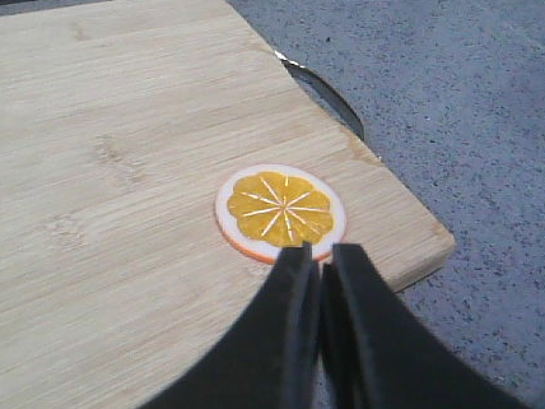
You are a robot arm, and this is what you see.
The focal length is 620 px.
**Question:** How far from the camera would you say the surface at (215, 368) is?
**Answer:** 8.0cm

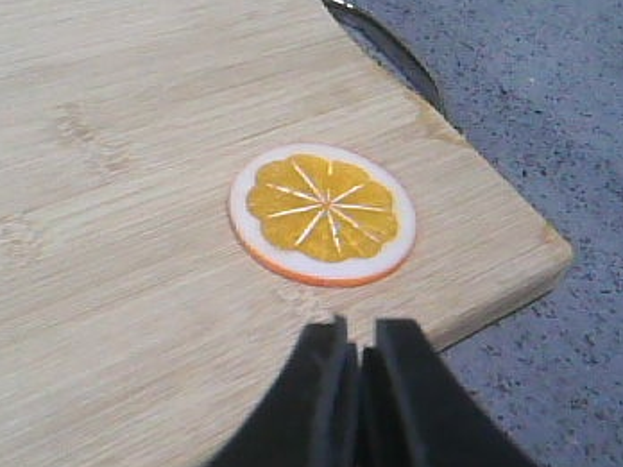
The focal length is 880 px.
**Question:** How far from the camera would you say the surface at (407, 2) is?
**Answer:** 38.8cm

